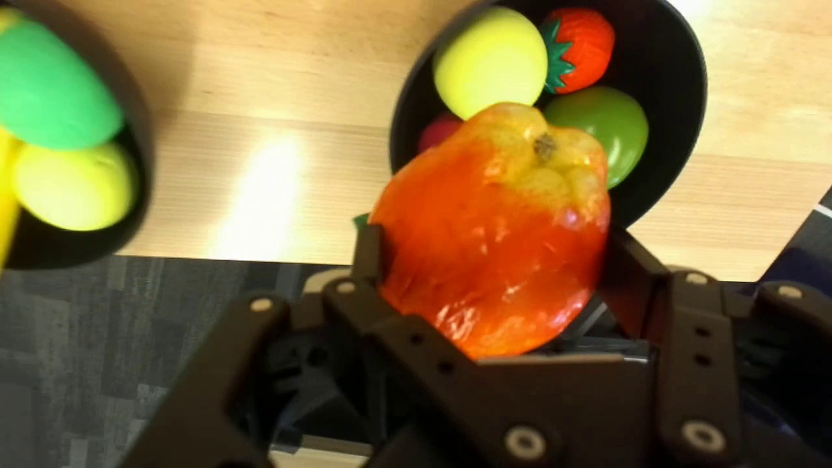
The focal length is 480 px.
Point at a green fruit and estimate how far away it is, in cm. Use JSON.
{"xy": [607, 123], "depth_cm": 26.4}
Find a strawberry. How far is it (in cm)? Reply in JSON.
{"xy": [585, 49], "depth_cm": 25.3}
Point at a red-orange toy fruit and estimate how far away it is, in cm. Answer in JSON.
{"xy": [494, 240], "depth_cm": 13.1}
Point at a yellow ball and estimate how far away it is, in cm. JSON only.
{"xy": [488, 65], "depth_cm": 23.6}
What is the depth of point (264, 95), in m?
0.298
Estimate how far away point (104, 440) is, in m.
2.128
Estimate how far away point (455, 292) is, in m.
0.132
